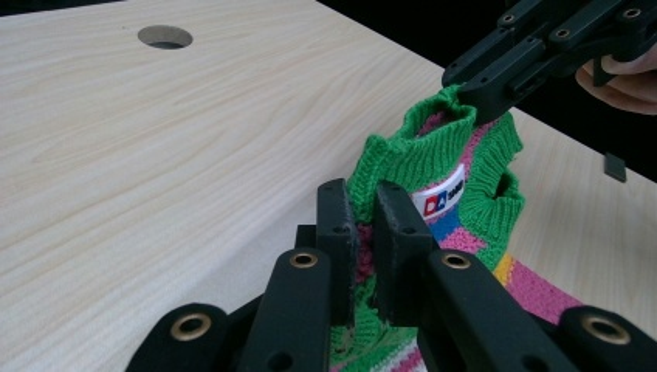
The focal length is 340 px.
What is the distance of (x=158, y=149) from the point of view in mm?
230

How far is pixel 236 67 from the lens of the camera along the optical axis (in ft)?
1.046

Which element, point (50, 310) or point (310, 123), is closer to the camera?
point (50, 310)

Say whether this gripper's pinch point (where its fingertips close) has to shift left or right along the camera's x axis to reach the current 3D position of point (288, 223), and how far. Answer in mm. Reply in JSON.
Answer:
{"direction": "left", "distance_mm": 35}

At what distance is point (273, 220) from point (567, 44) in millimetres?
173

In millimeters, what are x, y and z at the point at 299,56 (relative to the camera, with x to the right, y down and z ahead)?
(-29, -139, 361)

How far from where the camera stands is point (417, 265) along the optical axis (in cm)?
7.6

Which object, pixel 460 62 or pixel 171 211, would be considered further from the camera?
pixel 171 211

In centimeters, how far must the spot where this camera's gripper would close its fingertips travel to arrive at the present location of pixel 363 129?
19.7

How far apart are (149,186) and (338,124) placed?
0.521ft

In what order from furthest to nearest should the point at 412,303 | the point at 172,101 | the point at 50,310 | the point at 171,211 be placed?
the point at 172,101 > the point at 171,211 > the point at 50,310 > the point at 412,303

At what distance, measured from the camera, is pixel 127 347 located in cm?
14.9

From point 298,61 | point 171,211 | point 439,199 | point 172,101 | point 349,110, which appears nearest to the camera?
point 439,199

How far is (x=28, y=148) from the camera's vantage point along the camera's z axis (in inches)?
8.12

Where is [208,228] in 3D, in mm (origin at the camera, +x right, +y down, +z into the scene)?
(-70, 26, 198)

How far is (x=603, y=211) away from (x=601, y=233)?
0.105 feet

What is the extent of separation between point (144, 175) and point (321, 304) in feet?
0.637

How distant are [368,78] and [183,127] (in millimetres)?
204

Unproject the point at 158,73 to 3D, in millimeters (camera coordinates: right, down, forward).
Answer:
(-144, -96, 285)

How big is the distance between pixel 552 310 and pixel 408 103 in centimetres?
22.3

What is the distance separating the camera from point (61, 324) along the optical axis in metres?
0.149

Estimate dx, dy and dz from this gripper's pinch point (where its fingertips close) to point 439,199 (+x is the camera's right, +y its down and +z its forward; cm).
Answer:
(3.0, -0.2, 1.0)

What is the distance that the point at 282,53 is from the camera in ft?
1.172

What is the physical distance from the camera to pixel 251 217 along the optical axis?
0.689 ft

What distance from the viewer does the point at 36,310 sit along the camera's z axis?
151 millimetres

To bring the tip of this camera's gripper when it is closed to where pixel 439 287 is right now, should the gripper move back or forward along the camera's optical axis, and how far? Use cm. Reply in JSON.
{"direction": "back", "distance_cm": 4.9}

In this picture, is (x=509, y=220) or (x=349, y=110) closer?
(x=509, y=220)
